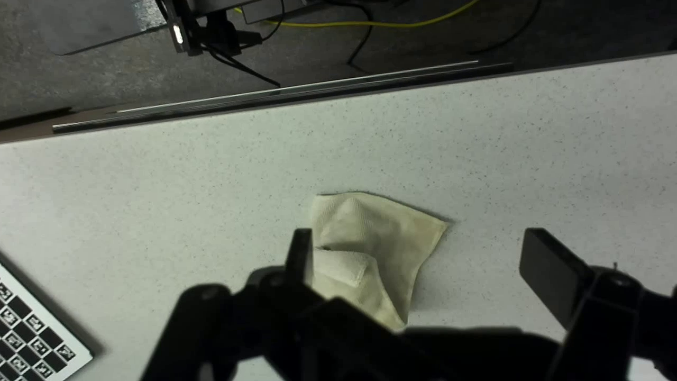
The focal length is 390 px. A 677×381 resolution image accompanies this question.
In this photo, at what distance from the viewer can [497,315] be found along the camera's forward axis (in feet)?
1.527

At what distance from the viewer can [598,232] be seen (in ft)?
1.336

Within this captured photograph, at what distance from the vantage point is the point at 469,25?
1076mm

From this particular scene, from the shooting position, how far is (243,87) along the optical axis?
1208 millimetres

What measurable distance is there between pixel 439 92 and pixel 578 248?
23.0 centimetres

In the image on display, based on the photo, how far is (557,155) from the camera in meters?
0.379

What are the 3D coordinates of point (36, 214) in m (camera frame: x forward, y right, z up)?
(0.487, -0.379, -0.028)

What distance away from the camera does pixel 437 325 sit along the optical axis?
484 millimetres

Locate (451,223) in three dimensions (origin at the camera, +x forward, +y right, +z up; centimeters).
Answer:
(42.3, 12.2, -3.4)

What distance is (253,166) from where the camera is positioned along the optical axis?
423 millimetres

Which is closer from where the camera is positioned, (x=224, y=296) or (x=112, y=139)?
(x=224, y=296)

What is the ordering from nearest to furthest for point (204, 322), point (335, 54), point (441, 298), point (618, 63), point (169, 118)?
point (204, 322) < point (618, 63) < point (169, 118) < point (441, 298) < point (335, 54)

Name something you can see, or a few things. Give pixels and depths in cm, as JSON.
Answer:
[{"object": "towel", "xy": [386, 238], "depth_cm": 41.8}]

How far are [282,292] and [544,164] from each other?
0.355m

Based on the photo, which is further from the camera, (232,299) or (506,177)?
(506,177)

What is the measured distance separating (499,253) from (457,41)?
0.840m

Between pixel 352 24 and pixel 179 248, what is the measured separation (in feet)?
2.829

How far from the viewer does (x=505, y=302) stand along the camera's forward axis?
45.6 centimetres
